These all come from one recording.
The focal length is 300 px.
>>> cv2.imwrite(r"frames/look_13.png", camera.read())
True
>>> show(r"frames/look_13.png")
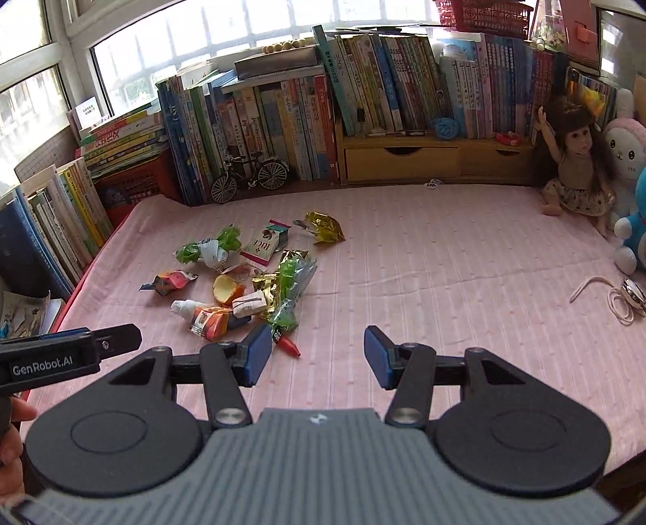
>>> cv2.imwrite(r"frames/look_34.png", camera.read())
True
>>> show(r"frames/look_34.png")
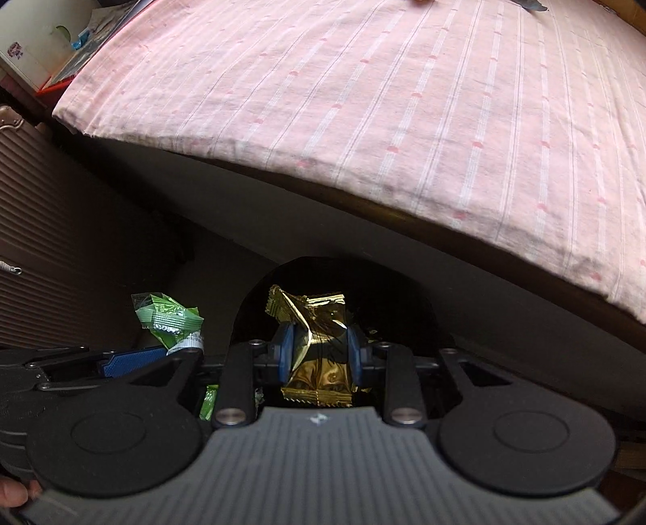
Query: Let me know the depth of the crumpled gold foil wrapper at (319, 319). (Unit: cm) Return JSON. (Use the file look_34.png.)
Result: {"value_cm": 14.6}
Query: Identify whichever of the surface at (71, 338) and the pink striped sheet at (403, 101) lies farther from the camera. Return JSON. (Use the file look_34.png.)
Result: {"value": "surface at (71, 338)"}
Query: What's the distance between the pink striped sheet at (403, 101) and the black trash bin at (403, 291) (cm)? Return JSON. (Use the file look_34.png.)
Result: {"value_cm": 30.0}
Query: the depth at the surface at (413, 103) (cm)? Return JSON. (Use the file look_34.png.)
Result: {"value_cm": 16.0}
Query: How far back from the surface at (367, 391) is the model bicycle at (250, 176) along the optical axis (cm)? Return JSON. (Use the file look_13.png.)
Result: {"value_cm": 33.4}
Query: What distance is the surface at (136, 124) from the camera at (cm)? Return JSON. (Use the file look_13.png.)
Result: {"value_cm": 51.1}
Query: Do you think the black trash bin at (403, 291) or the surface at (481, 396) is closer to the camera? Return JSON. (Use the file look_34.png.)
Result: {"value": "surface at (481, 396)"}
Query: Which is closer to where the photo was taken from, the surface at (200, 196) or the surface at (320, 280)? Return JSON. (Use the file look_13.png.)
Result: {"value": "surface at (320, 280)"}
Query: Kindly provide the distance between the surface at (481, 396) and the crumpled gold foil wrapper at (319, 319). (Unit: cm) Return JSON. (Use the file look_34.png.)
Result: {"value_cm": 9.6}
